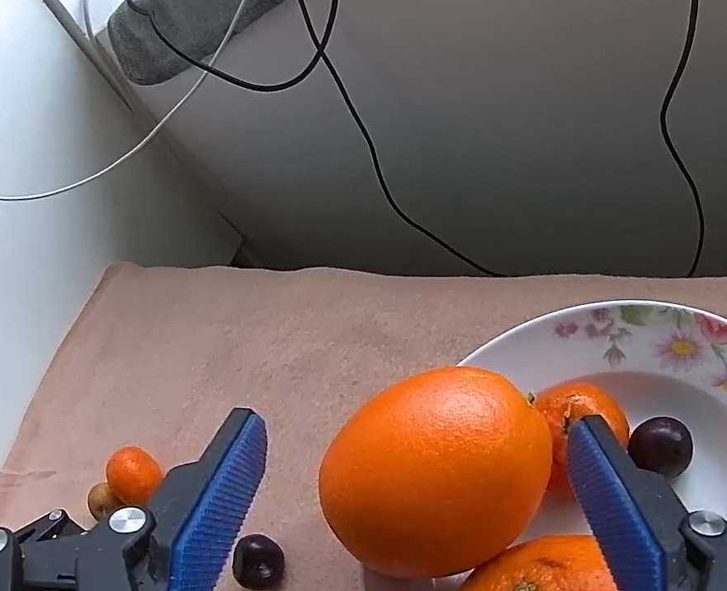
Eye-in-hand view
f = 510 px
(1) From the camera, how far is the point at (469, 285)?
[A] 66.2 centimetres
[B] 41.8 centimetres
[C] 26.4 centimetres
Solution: [C] 26.4 centimetres
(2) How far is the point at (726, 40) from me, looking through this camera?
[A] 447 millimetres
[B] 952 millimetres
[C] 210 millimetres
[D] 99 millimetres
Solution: [C] 210 millimetres
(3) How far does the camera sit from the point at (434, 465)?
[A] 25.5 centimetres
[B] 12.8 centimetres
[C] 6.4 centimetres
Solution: [B] 12.8 centimetres
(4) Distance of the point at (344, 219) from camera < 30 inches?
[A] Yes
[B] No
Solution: [A] Yes
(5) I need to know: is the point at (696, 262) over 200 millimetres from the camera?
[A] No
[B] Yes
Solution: [B] Yes
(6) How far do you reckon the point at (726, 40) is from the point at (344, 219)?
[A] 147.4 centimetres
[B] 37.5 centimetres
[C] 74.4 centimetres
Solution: [B] 37.5 centimetres
